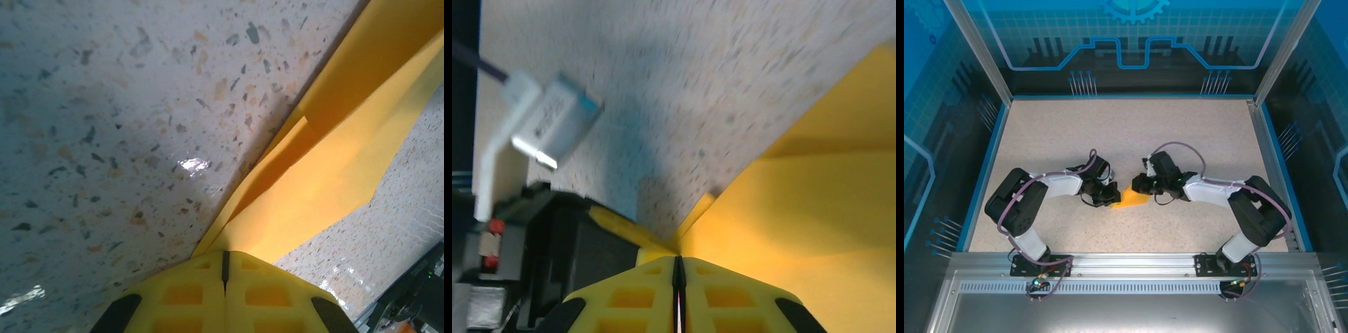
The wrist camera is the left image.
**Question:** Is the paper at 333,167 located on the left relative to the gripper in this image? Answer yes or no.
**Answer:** no

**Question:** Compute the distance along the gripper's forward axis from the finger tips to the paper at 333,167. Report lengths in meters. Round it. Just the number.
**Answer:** 0.03

